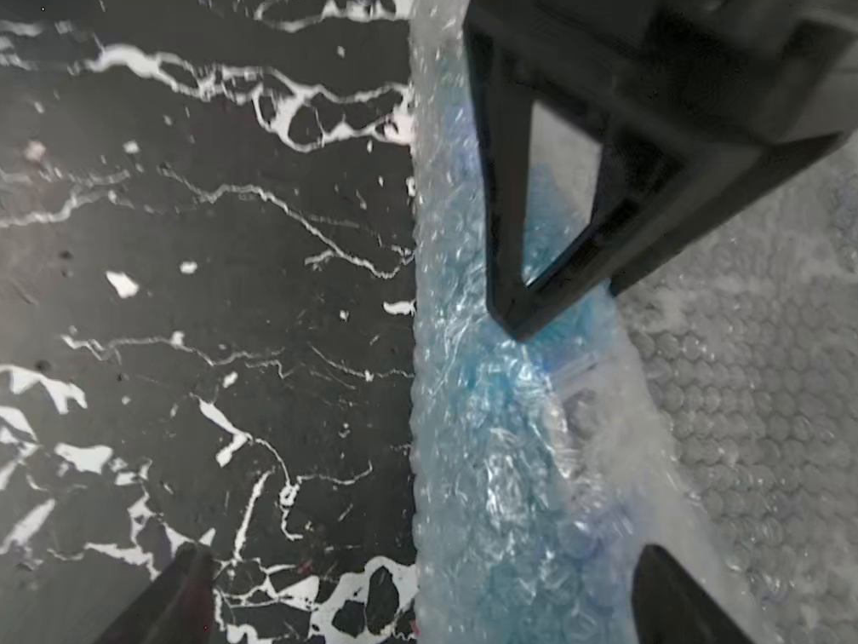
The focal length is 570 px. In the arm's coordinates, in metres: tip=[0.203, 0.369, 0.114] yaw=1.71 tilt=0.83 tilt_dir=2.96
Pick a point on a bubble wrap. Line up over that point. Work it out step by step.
Bubble wrap: at (775, 437)
Going straight down, the gripper lands at: (325, 515)
Offset right in the picture ≈ 0.193 m
Offset up in the picture ≈ 0.025 m
Picture right, in the arm's axes = (cos(yaw), sin(yaw)) = (cos(1.71), sin(1.71)) = (-0.139, 0.990)
Picture up, in the arm's axes = (-sin(yaw), cos(yaw)) = (-0.990, -0.139)
Move = offset right × picture right + offset up × picture up = 0.193 × (-0.139, 0.990) + 0.025 × (-0.990, -0.139) = (-0.052, 0.188) m
Goal = tip + move = (0.203, 0.369) + (-0.052, 0.188) = (0.151, 0.557) m
Length of the move = √((-0.052)² + 0.188²) = 0.195 m
Lined up to begin with (within 0.02 m)? 0.195 ≥ 0.02, so no
